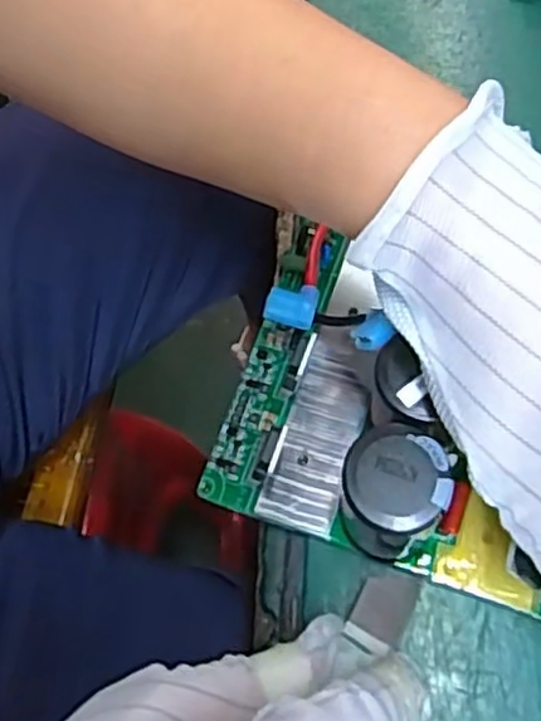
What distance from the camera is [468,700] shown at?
0.257 metres

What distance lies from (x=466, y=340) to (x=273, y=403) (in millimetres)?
98

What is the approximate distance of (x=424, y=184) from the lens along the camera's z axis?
19.7cm

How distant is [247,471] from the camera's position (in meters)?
0.281

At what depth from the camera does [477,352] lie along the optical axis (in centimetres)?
20.2

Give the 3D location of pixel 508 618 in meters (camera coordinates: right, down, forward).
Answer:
(0.074, 0.077, 0.261)

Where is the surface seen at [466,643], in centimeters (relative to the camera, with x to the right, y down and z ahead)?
(6.1, 8.4, 26.1)

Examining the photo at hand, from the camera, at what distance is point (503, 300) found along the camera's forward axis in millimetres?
197

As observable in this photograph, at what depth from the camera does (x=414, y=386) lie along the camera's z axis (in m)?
0.232

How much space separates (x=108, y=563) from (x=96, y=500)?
0.387 ft

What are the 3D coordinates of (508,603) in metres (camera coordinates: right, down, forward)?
(0.075, 0.072, 0.261)

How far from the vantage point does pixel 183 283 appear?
0.461 m

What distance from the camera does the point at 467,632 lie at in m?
0.262

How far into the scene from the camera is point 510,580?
26.2 cm
